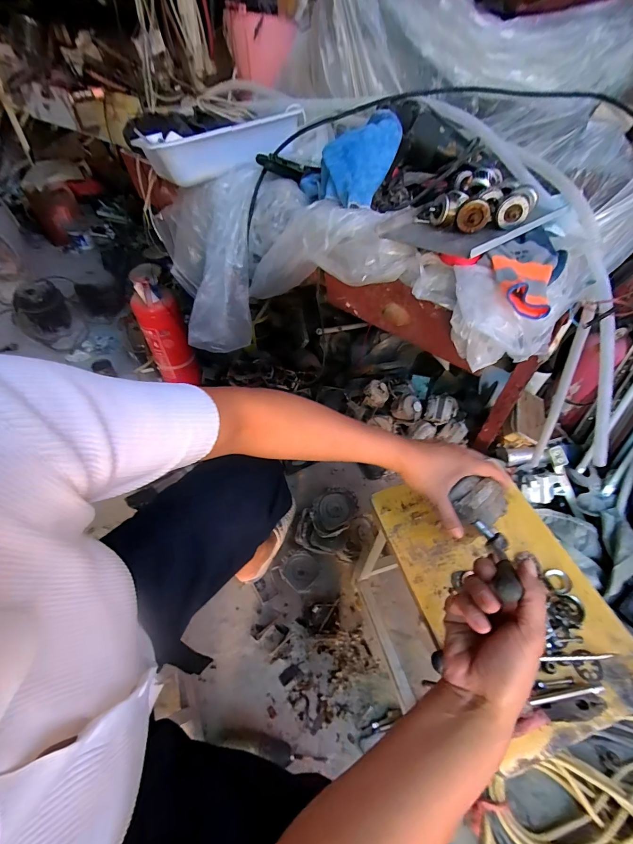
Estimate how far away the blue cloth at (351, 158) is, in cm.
60.9
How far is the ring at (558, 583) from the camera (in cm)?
47.7
